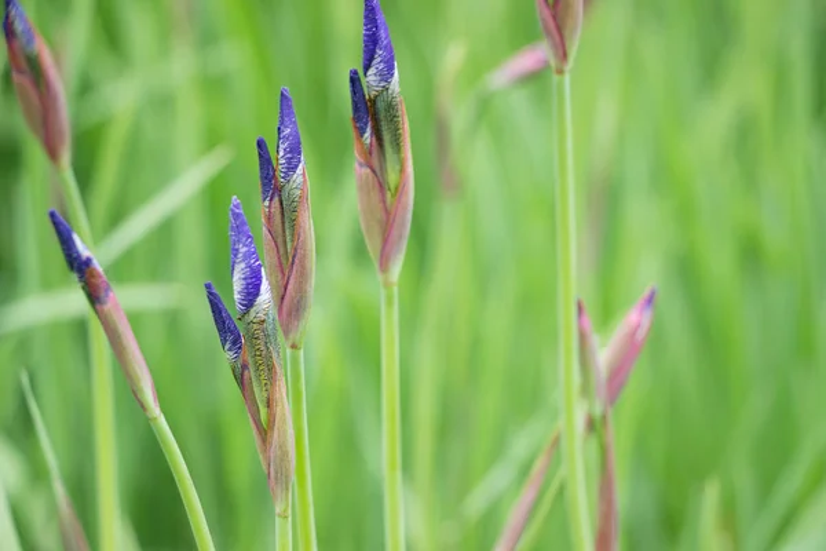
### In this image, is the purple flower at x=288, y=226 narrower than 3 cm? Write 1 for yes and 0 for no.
1

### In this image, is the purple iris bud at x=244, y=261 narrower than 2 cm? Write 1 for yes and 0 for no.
1

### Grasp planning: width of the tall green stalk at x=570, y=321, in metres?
Best guess: 0.004 m.

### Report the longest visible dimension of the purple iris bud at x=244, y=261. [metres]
About 0.032 m, I think.

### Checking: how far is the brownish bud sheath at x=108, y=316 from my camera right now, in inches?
Looks like 17.8 in.

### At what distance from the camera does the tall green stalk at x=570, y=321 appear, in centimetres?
50.1 cm, roughly.

